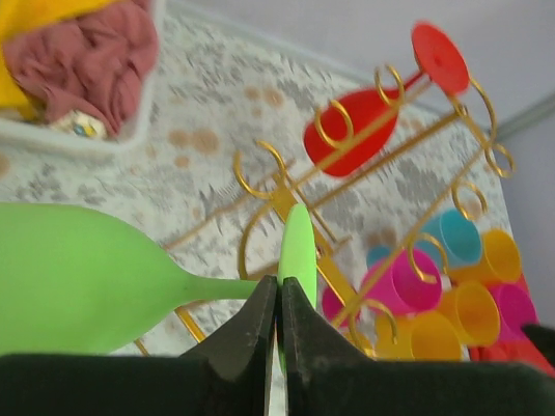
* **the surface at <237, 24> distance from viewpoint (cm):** 76
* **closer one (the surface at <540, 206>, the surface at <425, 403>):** surface at <425, 403>
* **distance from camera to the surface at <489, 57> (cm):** 84
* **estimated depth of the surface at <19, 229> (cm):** 17
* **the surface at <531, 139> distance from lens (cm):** 98
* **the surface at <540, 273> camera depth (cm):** 89
